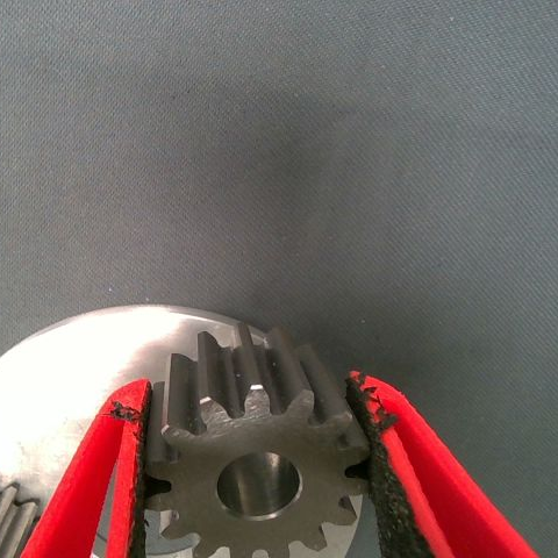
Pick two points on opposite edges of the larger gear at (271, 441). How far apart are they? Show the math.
Actual size ≈ 3.9 cm
Opposite edges: (148, 441), (366, 441)
Size in pixels = 366 - 148 = 218 px
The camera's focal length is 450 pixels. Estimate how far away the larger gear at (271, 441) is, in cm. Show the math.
Distance from the camera = focal length * actual size / size in pixels = 450 * 3.9 / 218 = 8.1 cm
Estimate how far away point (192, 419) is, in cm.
7.8
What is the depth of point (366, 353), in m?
0.14
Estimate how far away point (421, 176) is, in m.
0.13
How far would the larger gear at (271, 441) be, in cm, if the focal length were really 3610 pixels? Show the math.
Distance from the camera = focal length * actual size / size in pixels = 3610 * 3.9 / 218 = 64.6 cm
